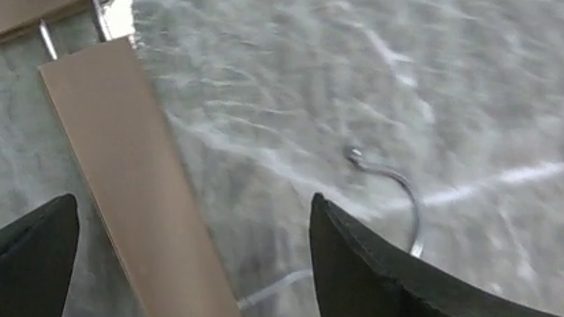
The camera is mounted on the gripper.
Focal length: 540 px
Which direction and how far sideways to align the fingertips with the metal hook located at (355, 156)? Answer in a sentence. The left/right gap between the gripper fingers and the metal hook located at (355, 156) measures 5.7 cm to the right.
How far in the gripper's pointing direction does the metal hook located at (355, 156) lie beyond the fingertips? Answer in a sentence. Moving straight along its axis, the tool tip reaches the level of the metal hook located at (355, 156) after 3.9 cm.
